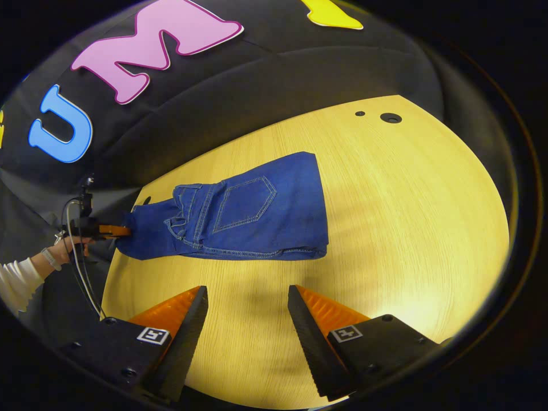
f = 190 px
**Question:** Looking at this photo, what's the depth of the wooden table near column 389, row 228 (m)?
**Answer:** Roughly 0.213m.

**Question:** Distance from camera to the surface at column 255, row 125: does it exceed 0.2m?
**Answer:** Yep.

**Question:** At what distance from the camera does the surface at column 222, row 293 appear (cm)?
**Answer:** Roughly 24.9cm.

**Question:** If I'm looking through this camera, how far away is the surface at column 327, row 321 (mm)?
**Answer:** Roughly 86mm.

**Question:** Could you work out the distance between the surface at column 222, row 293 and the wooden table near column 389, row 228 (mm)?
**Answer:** Roughly 268mm.

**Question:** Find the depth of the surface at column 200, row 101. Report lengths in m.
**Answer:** Roughly 0.357m.

